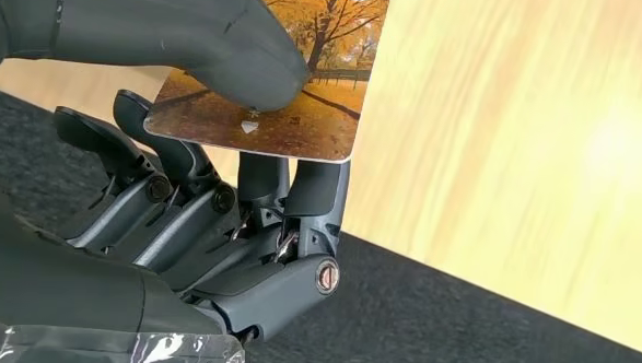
**Question:** Say whether pixel column 622, row 270 sits closer to the lens than pixel column 467, row 340 does. Yes or no?
**Answer:** Yes.

**Question:** Is it more than 20 cm from the camera to pixel column 600, row 162? Yes or no?
**Answer:** Yes.

**Question:** Of pixel column 360, row 264 and pixel column 491, row 36, is the latter farther from the camera? Yes or no?
**Answer:** No.

**Question:** what is distance of pixel column 622, row 119 to the camera
**Answer:** 38.1 cm.

**Question:** Depth of pixel column 596, row 270 from the viewer?
**Answer:** 38.2 cm.

**Question:** how far away is pixel column 467, row 340 from pixel column 596, row 270
**Answer:** 102.8 cm.

